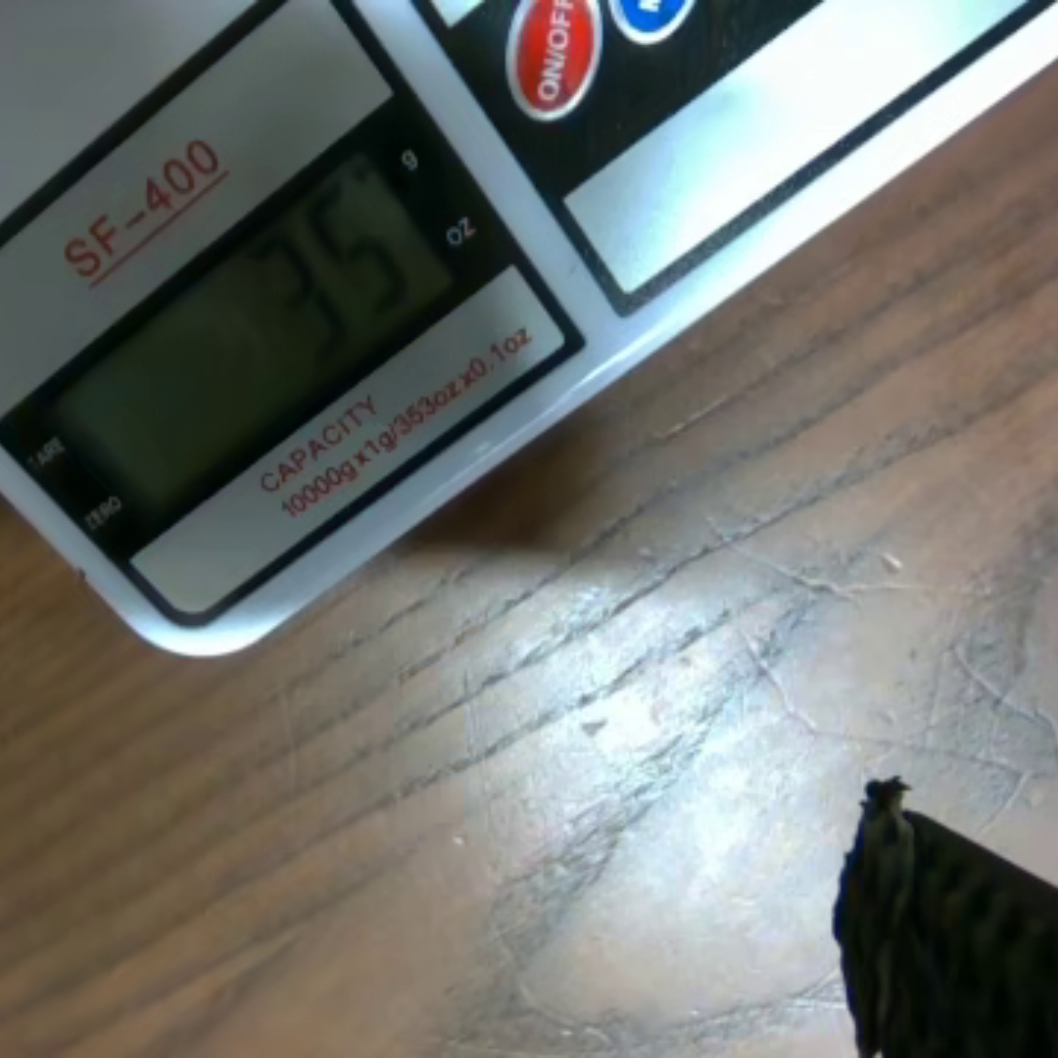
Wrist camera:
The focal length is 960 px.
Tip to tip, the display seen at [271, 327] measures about 0.051 meters.
